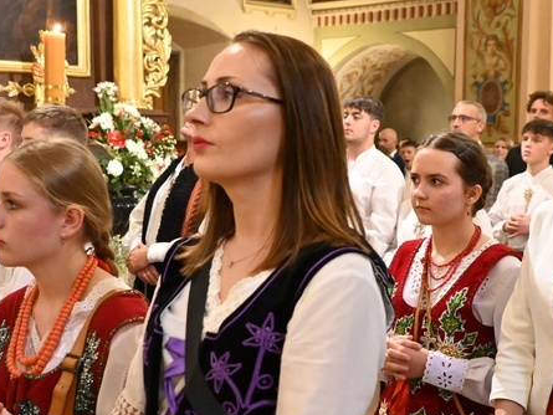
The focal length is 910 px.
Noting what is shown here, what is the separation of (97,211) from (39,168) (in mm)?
171

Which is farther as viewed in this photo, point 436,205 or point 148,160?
point 148,160

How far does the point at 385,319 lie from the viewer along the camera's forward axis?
1.40 m

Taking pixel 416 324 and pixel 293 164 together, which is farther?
pixel 416 324

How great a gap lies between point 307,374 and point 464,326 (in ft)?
4.02

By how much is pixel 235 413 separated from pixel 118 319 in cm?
70

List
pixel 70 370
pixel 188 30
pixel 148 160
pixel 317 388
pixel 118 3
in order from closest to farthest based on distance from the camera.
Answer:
pixel 317 388 → pixel 70 370 → pixel 148 160 → pixel 118 3 → pixel 188 30

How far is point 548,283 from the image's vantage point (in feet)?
6.85

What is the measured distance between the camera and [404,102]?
1358cm

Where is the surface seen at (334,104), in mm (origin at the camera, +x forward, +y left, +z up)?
(1468, -94, 165)

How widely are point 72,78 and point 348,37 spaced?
5.40 meters

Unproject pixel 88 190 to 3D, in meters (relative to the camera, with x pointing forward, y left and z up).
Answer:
(2.15, 0.44, 0.04)

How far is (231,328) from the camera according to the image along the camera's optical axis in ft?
4.54

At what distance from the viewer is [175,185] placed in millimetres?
3697

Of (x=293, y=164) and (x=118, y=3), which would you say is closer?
(x=293, y=164)

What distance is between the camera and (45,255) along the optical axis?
82.3 inches

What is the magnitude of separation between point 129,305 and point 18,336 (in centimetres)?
27

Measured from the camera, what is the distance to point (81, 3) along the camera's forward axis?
6.88 meters

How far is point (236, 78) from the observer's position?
4.68 ft

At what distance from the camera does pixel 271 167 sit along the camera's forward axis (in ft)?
4.75

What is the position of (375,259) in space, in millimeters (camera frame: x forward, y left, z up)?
(1406, -155, -80)

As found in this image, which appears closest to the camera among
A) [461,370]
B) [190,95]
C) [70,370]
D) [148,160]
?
[190,95]

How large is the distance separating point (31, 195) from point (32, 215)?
45 mm
